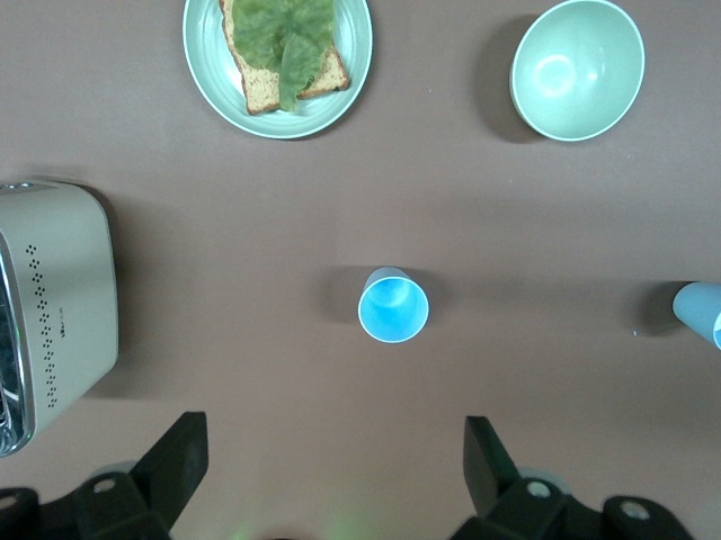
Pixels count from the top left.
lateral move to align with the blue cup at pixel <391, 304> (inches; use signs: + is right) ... +1.7
